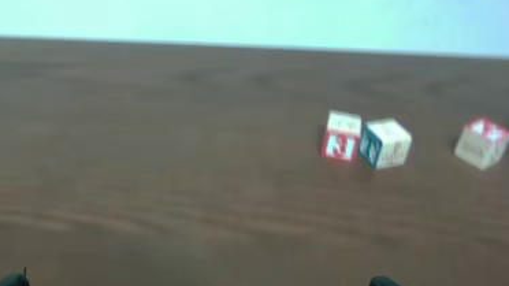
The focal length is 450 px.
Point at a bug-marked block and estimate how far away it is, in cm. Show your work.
Location: (486, 138)
Opposite edges: (472, 164), (492, 123)
Size in the image = sqrt((492 - 472)**2 + (164 - 123)**2) = 46 px
Real size ~ 4.2 cm
Distance = focal length * real size / size in the image = 450 * 4.2 / 46 = 41.1 cm
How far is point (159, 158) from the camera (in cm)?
41.2
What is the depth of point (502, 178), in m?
0.393
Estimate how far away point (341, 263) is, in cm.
31.3
